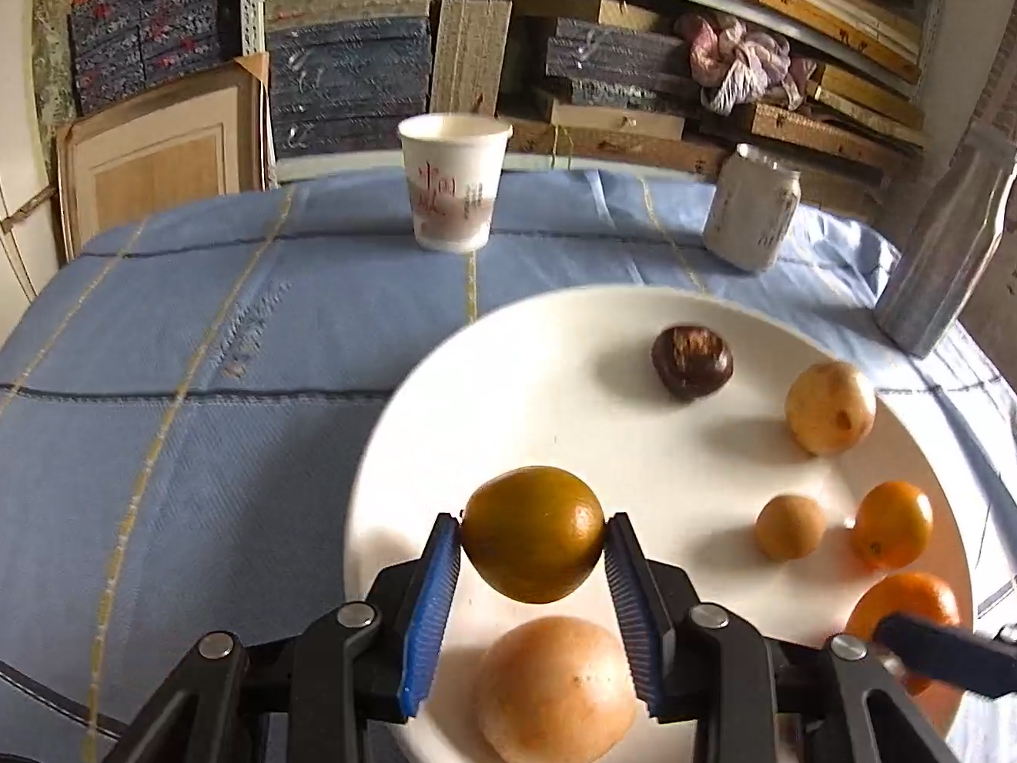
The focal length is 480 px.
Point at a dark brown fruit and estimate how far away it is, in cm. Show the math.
Location: (693, 359)
Opposite edges: (676, 326), (710, 394)
Apparent span = √((710 − 676)² + (394 − 326)²) = 76 px
Actual span ≈ 3.6 cm
Distance = focal length × actual span / apparent span = 480 × 3.6 / 76 = 22.7 cm
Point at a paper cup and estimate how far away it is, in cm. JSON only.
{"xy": [453, 155], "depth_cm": 24.8}
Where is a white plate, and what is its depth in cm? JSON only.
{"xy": [552, 380], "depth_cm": 20.8}
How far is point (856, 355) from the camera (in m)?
0.284
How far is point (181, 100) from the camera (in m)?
0.669
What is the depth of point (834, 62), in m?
0.844
